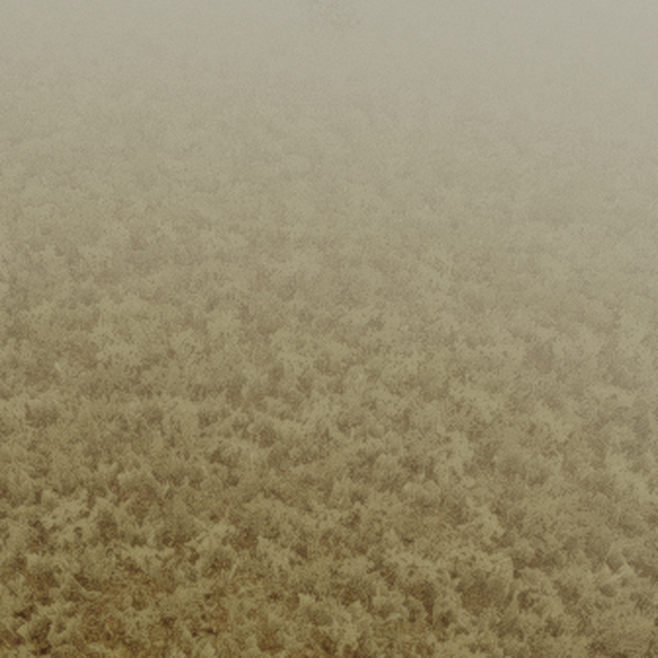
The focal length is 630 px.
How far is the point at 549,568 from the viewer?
7689 millimetres

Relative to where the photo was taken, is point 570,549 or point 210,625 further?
point 570,549

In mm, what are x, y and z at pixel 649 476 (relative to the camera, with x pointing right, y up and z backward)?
(3979, -1926, -8795)

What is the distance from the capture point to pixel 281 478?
25.4ft

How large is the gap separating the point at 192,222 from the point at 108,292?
8.73 feet

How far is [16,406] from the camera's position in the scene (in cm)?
717

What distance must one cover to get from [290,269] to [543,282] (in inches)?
188

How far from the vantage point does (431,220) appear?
12550 mm

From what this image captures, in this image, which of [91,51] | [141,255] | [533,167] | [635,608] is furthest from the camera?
[91,51]

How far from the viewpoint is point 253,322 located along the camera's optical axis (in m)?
9.59

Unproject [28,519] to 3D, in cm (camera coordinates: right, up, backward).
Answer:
(-333, -212, -637)

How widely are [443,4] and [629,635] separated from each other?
2488cm

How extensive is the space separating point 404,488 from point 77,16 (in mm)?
18562

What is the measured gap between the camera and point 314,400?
8.71 m

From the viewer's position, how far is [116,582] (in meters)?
6.21

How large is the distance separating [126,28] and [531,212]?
44.2 feet

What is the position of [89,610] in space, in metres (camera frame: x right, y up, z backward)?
(-2.51, -2.94, -6.06)

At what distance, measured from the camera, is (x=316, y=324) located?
10.1 metres

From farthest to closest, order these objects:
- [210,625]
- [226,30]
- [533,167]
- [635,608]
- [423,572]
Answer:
[226,30] > [533,167] > [635,608] > [423,572] > [210,625]

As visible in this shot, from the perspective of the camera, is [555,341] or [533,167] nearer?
[555,341]

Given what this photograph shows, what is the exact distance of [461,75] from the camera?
19569 mm

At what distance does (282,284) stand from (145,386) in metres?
3.15

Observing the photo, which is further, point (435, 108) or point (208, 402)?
point (435, 108)
